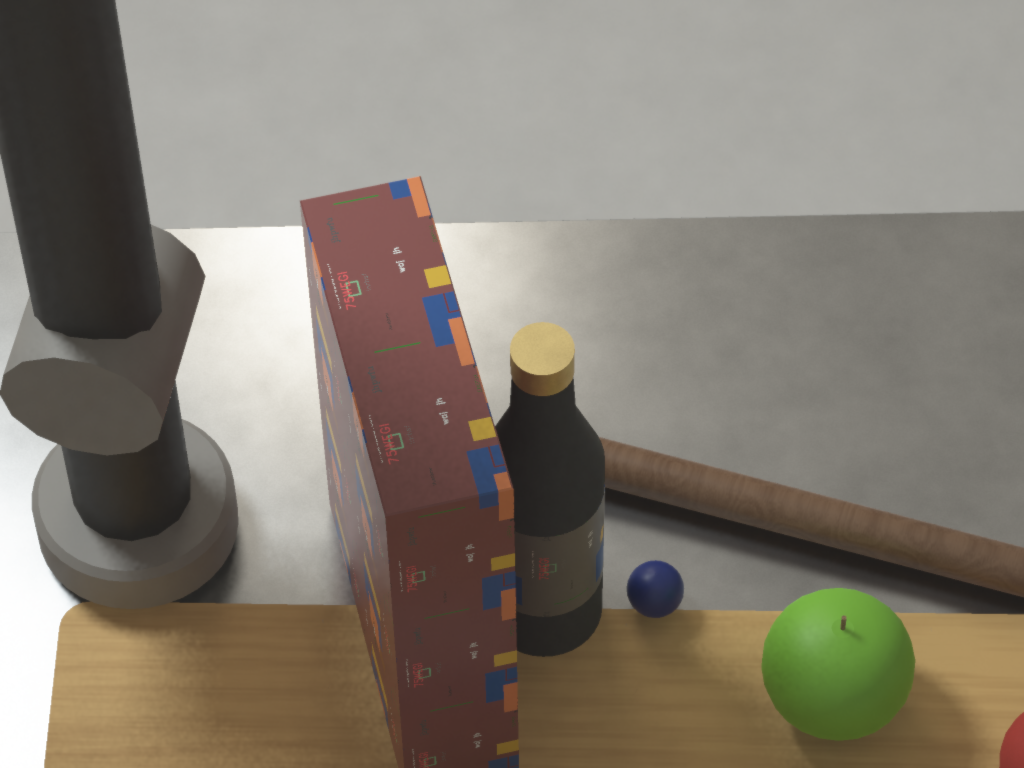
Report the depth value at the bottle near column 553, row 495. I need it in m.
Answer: 1.70
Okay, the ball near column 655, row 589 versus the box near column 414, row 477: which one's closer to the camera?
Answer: box
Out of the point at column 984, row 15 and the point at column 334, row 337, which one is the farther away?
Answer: point at column 984, row 15
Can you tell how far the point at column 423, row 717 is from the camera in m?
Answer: 1.71
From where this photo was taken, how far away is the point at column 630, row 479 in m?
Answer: 1.86
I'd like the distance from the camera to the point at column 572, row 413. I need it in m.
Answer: 1.68
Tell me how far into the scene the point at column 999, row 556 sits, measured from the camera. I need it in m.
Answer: 1.82
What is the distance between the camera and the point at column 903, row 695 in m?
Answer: 1.76
